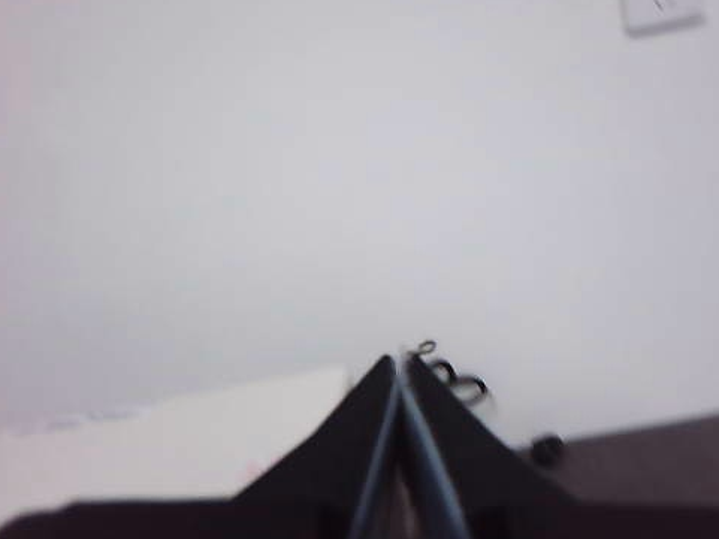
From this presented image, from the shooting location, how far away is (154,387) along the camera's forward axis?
0.88 metres

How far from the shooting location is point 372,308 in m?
0.85

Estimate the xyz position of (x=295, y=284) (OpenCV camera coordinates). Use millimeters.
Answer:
(-80, 18, 846)

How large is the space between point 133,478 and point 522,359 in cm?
49.2

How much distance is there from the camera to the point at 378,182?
2.677 ft

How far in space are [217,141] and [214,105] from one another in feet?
0.14

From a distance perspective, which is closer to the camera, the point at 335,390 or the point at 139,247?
the point at 335,390

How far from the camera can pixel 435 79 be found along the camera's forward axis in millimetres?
788

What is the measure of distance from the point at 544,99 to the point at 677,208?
0.21 metres

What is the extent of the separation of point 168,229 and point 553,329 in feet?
1.62

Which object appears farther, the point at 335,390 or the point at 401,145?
the point at 401,145

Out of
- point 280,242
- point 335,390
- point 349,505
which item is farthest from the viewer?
point 280,242

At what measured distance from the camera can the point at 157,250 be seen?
0.85 meters

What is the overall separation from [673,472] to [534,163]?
38.1 cm

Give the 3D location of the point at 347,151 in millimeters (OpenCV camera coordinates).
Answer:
(-14, -143, 811)

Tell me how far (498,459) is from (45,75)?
86.2cm

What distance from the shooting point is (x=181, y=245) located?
0.85 metres

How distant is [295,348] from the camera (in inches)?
33.94

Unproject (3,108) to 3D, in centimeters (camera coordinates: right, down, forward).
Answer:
(-42.2, -19.3, 82.6)

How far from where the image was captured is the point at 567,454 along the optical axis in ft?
2.65

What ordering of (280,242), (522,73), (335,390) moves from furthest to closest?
(280,242) → (522,73) → (335,390)

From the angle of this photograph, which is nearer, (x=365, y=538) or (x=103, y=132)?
(x=365, y=538)

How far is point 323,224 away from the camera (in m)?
0.83
